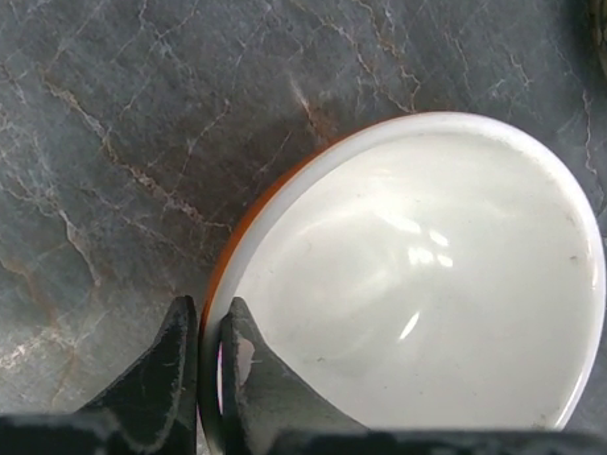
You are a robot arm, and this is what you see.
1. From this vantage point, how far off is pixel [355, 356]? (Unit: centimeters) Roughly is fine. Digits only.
19
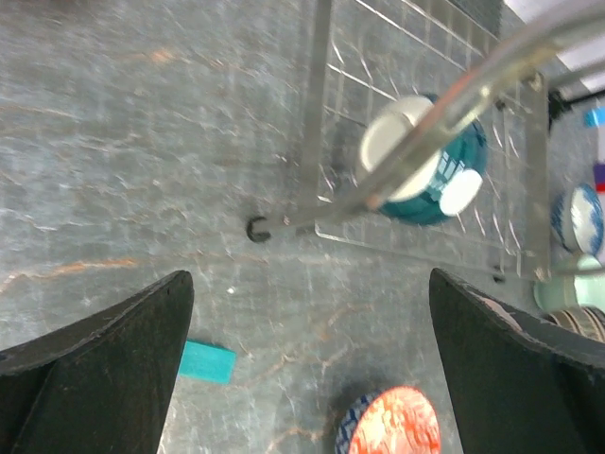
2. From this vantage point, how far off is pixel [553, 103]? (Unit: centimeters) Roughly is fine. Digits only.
64
